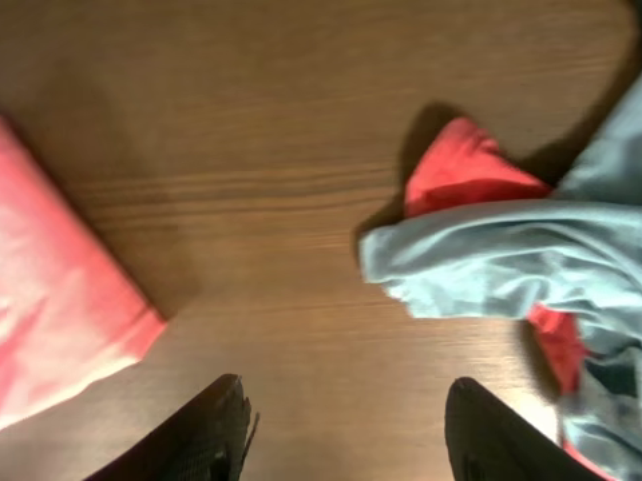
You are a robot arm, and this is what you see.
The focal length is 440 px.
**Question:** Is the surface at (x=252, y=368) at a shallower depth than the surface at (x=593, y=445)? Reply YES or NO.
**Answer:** NO.

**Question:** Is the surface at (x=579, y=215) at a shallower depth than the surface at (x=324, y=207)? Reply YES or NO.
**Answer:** YES.

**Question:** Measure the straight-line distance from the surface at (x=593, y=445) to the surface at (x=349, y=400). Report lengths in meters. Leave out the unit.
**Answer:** 0.162

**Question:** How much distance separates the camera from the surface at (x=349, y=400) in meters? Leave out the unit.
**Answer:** 0.329

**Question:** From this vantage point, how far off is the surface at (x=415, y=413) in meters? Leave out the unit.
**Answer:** 0.324

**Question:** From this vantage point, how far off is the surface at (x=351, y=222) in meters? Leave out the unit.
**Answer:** 0.295

